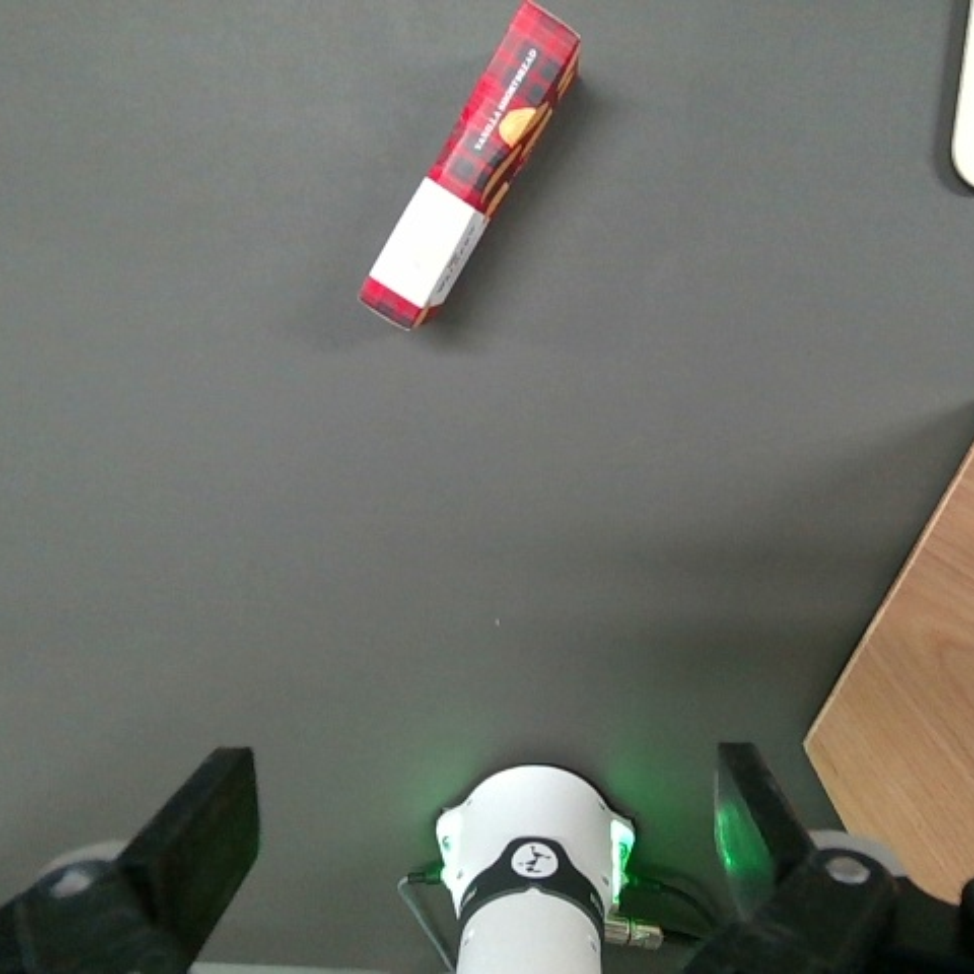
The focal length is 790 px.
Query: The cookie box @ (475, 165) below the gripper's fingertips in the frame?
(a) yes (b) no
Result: (b)
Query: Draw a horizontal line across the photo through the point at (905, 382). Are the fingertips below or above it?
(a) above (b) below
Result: (b)
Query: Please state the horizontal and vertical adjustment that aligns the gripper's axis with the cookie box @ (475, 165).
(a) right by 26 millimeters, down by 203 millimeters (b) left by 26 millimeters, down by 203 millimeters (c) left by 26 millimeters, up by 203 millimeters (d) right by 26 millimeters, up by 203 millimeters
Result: (c)
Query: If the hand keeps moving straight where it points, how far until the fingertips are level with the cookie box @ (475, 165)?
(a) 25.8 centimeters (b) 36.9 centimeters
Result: (b)
